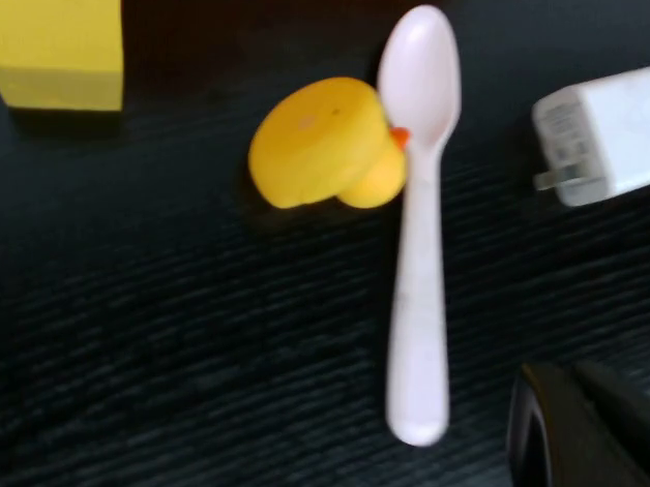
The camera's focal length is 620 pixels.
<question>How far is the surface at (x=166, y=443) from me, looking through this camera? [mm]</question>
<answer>I'd estimate 218mm.</answer>
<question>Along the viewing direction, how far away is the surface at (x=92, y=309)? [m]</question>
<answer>It's 0.223m away.</answer>
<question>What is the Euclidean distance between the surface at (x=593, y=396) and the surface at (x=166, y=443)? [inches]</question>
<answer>I'd say 6.4in.</answer>
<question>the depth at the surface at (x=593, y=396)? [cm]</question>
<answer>About 9.6cm from the camera.</answer>
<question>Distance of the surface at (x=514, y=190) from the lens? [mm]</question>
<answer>The depth is 288mm.</answer>
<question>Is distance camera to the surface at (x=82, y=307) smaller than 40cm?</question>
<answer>Yes.</answer>
